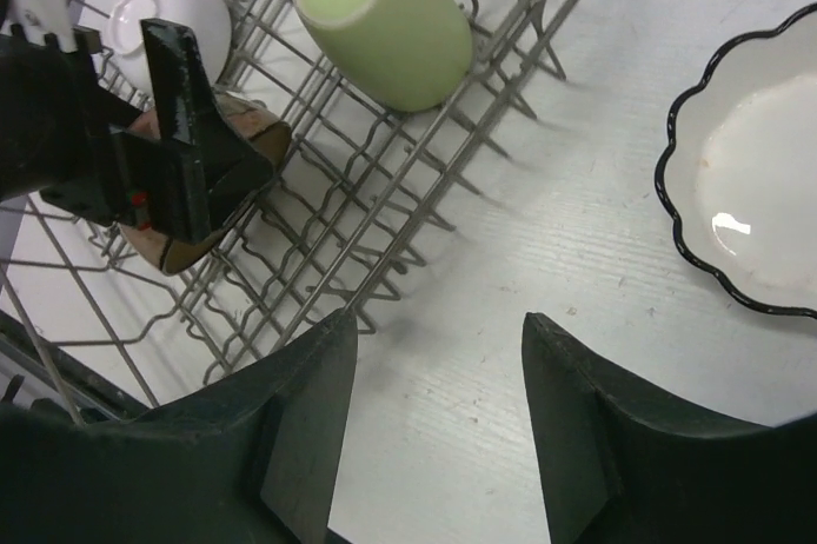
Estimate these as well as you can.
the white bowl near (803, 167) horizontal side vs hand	right
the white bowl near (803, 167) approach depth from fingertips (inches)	4
